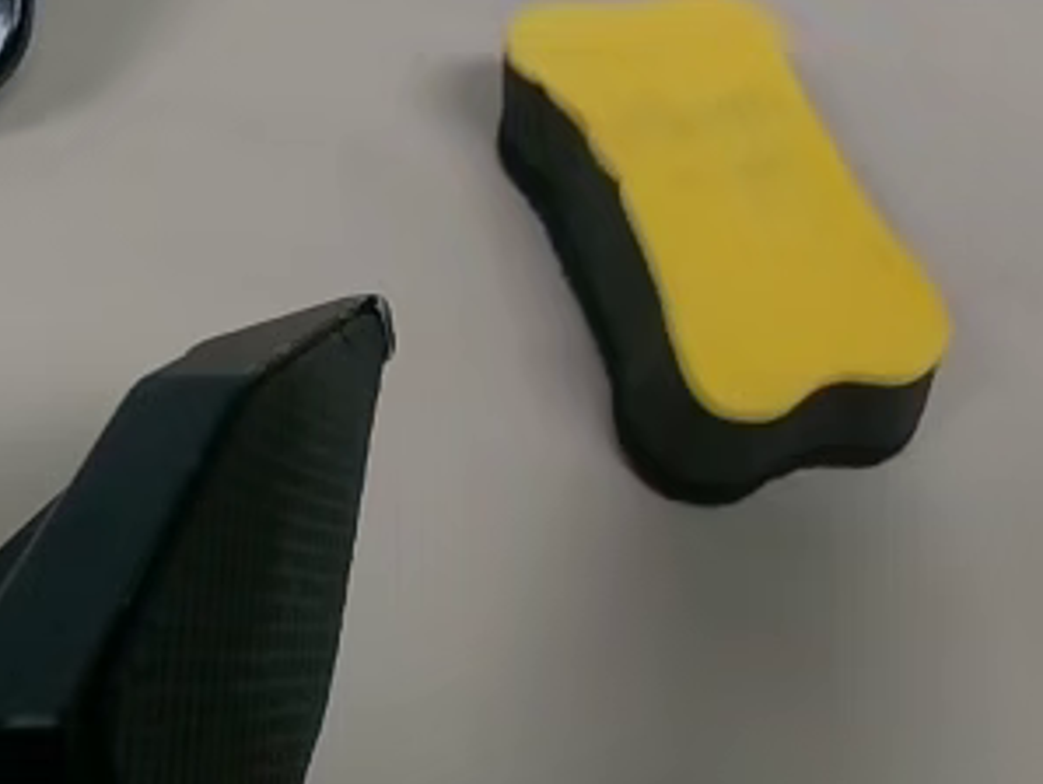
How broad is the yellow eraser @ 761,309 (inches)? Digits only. 1.4
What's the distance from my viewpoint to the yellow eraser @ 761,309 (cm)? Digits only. 15.0
